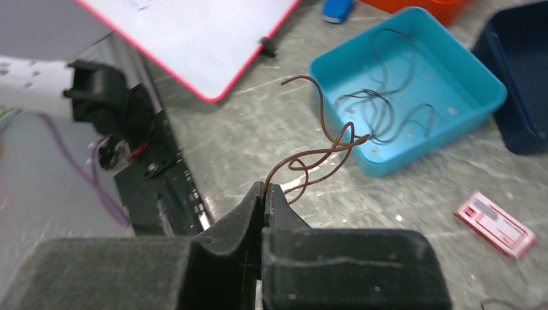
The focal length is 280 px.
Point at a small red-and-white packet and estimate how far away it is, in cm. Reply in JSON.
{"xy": [506, 234], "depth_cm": 30.9}
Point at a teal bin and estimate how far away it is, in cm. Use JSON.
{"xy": [404, 61], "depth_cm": 42.7}
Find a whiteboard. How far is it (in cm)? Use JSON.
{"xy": [198, 35], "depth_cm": 45.1}
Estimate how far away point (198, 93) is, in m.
0.465
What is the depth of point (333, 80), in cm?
44.4
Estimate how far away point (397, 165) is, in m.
0.359
